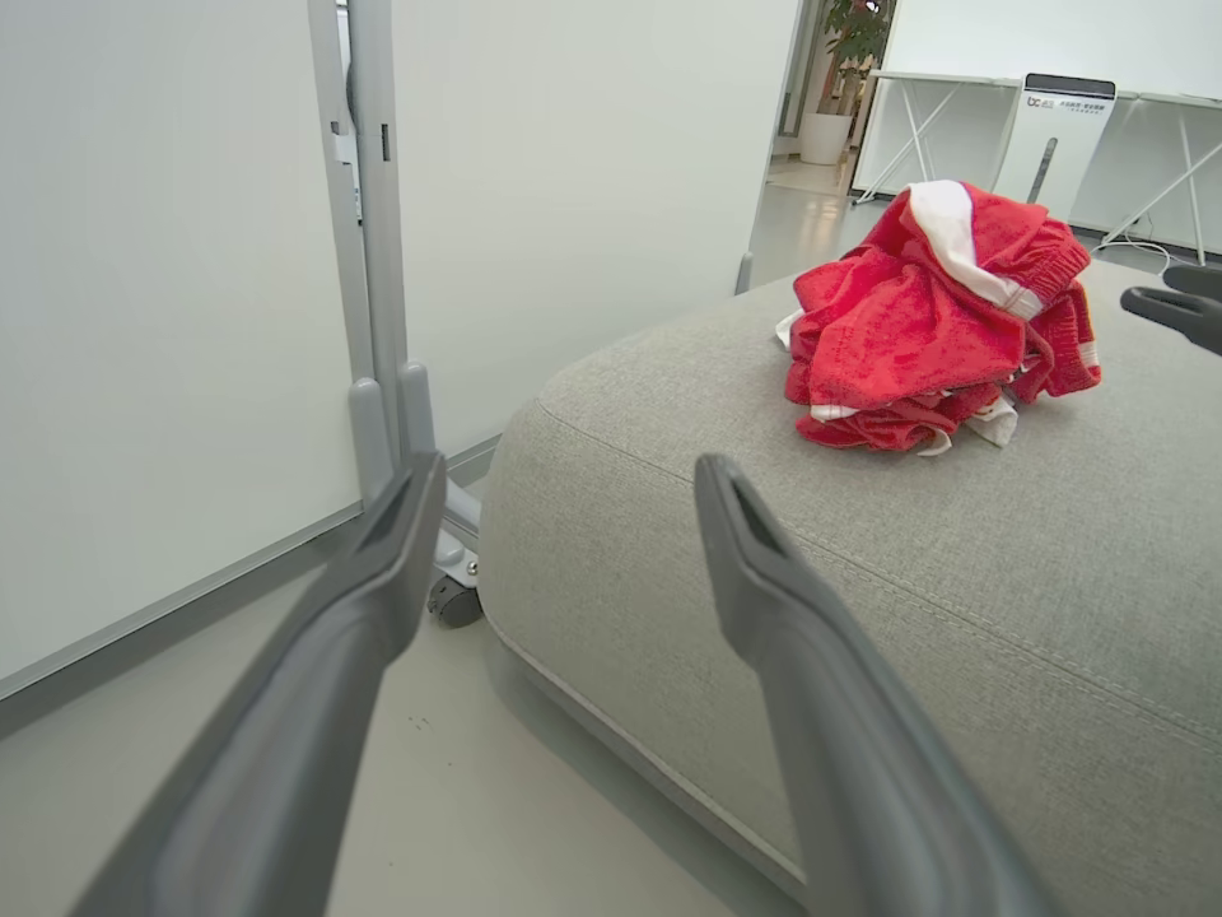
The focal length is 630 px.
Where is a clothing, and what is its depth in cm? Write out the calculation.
Position in the image: (938, 329)
Edge pixels: (923, 183), (947, 446)
Size in pixels = √((947 − 923)² + (446 − 183)²) = 264 px
Physical size ≈ 16.2 cm
Distance from the camera = focal length × physical size / size in pixels = 630 × 16.2 / 264 = 38.7 cm
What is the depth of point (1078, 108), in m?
2.470
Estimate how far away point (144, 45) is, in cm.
44.4
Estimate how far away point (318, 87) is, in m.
0.556
